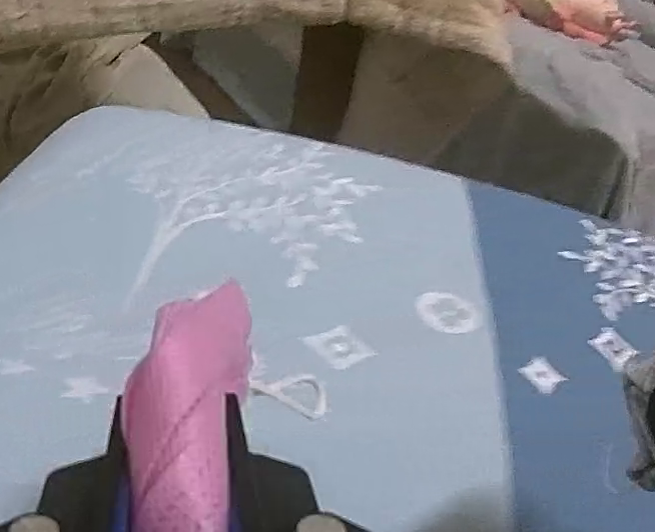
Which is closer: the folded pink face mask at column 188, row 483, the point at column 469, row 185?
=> The folded pink face mask at column 188, row 483.
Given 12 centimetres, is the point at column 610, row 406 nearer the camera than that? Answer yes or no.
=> No.
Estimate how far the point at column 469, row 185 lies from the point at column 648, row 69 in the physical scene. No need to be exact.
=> 102 centimetres.
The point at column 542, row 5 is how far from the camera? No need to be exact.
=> 116 centimetres.
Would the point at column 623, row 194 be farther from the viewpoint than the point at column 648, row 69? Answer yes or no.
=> No.
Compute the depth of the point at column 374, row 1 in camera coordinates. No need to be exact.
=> 59 centimetres.
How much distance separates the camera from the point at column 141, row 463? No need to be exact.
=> 9 centimetres.
